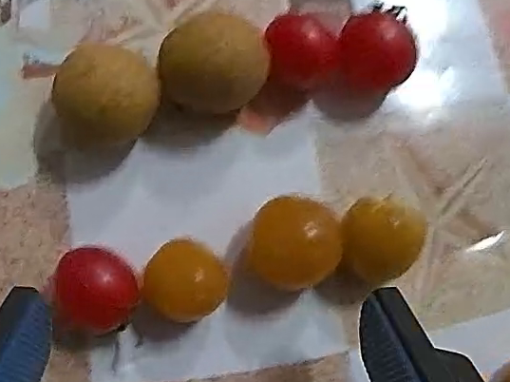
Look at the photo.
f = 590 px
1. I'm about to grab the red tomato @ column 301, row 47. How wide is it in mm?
18
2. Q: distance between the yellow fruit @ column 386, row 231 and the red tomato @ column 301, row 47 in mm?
50
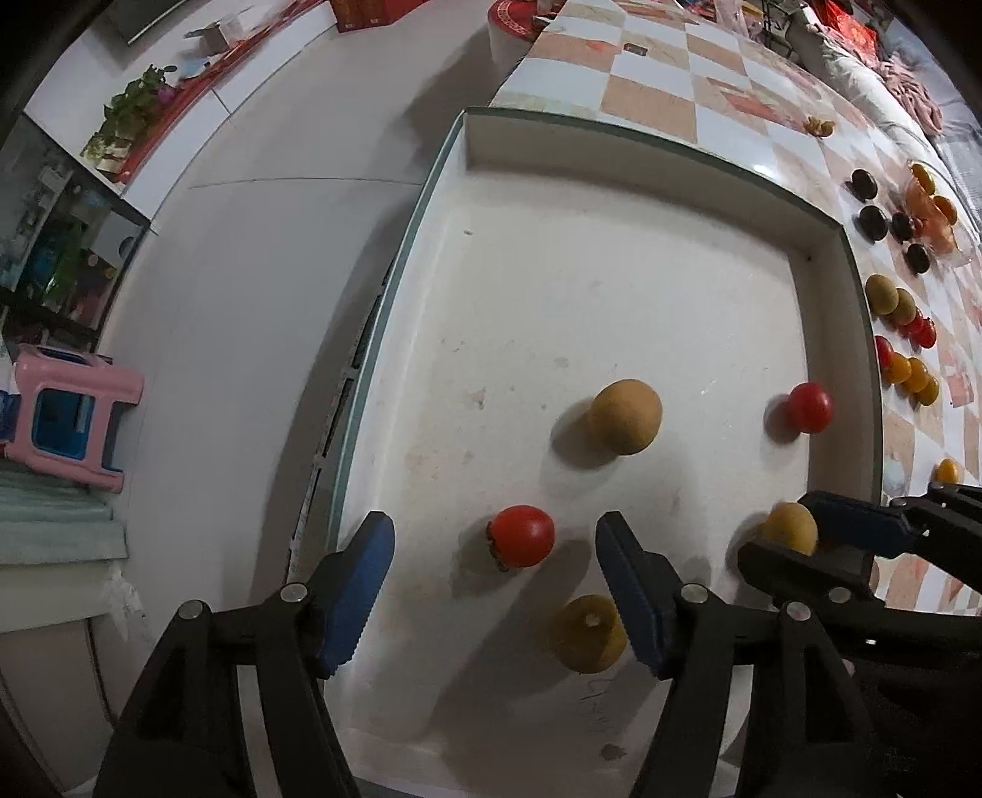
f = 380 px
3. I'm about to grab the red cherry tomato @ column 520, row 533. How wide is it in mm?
21
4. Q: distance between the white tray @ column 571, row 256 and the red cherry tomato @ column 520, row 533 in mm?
115
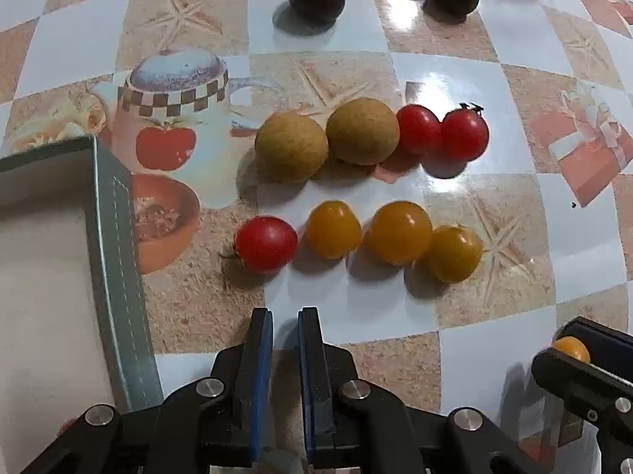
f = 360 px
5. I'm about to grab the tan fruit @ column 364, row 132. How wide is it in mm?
27
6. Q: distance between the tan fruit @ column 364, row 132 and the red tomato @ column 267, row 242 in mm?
51
